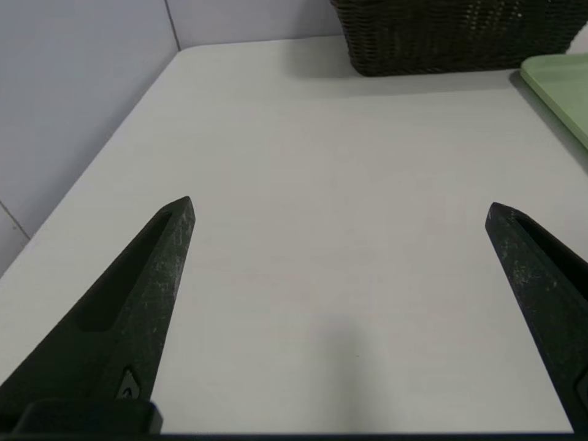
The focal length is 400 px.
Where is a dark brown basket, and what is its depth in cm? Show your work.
Position in the image: (411, 37)
Edges: (346, 37), (573, 37)
Size in the image = 573 − 346 = 227 px
Real size ≈ 23.9 cm
Distance = focal length × real size / size in the image = 400 × 23.9 / 227 = 42.1 cm
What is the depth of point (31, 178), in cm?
30.8
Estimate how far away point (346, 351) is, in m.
0.201
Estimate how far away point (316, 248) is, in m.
0.258
